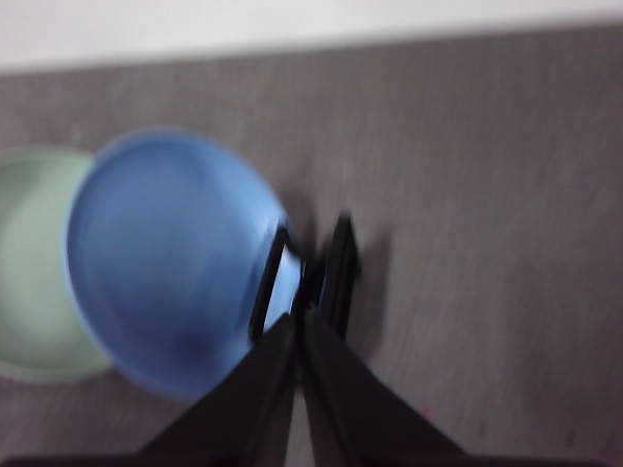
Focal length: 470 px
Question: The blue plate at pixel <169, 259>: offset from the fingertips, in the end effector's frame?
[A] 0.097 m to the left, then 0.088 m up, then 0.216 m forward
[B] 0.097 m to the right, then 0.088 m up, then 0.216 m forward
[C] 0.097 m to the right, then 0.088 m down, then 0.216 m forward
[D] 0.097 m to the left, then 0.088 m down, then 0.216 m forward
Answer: D

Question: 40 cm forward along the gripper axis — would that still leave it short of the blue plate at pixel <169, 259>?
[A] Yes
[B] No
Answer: B

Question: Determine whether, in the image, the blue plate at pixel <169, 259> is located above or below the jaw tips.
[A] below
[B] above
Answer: B

